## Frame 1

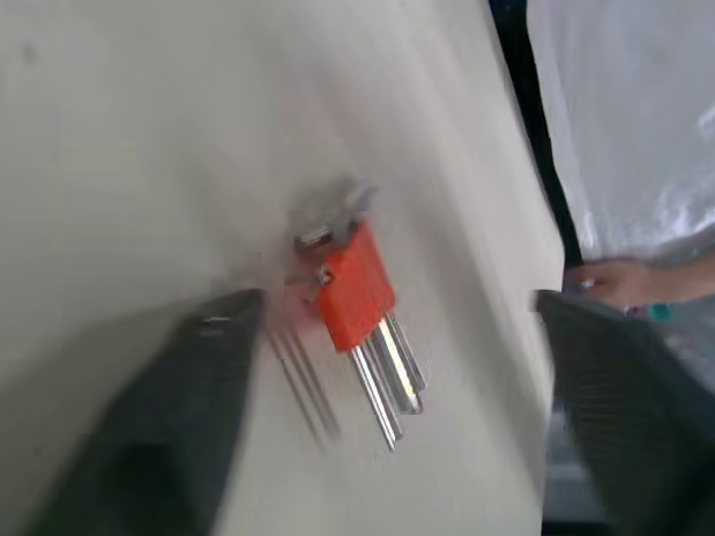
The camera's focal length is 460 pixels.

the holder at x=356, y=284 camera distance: 10.3 cm.
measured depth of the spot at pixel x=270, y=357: 10.1 cm.
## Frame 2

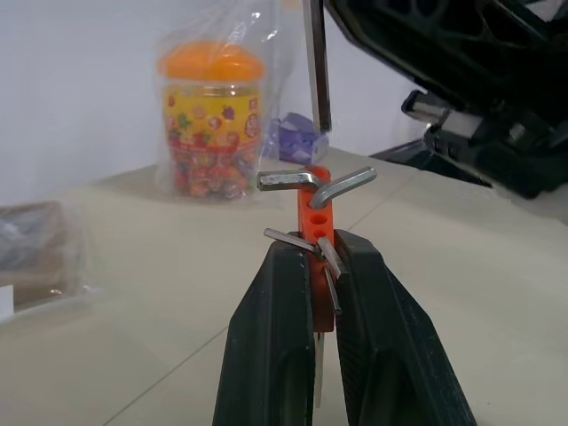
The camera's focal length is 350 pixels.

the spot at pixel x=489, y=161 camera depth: 10.0 cm.
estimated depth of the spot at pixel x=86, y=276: 31.7 cm.
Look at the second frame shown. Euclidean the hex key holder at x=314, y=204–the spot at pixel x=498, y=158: 5.7 cm.
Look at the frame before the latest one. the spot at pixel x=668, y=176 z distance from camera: 55.7 cm.
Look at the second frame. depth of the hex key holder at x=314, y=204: 8.6 cm.
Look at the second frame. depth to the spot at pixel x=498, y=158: 9.9 cm.
